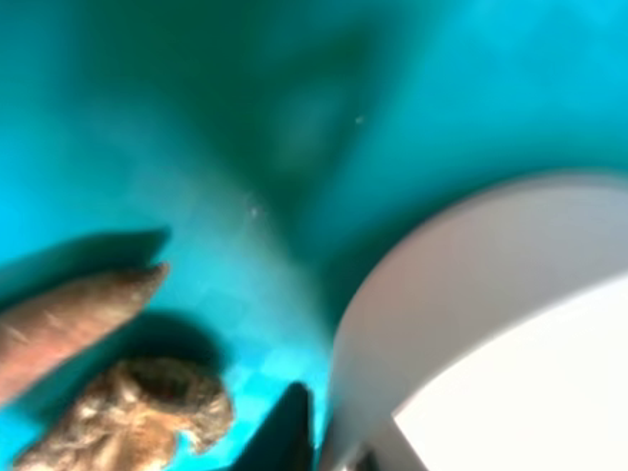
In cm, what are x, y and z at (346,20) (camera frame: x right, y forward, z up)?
(0.6, 8.1, 3.8)

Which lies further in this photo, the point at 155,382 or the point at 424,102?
the point at 155,382

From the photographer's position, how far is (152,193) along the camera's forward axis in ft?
0.32

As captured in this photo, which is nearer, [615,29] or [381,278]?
[615,29]

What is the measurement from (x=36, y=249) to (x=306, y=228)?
60 mm

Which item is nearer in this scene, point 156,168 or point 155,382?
point 156,168

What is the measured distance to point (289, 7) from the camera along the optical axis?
0.08 metres

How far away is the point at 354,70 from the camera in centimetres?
8.6

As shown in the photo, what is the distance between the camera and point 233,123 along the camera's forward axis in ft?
0.30

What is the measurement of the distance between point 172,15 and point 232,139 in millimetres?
24

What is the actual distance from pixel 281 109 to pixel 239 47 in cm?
1.3

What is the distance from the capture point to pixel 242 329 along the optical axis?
4.89 inches

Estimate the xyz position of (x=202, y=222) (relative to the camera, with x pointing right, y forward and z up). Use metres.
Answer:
(-0.025, 0.103, 0.003)

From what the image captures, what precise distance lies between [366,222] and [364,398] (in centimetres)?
3.9

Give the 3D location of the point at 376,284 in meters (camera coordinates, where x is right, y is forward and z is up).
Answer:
(0.015, 0.112, -0.012)

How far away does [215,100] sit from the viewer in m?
0.09

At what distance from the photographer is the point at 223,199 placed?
0.330ft

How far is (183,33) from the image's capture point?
0.08 metres

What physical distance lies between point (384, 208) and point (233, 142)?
36mm

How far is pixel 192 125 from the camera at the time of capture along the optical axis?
0.09 m

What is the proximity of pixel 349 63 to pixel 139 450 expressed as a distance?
0.364ft
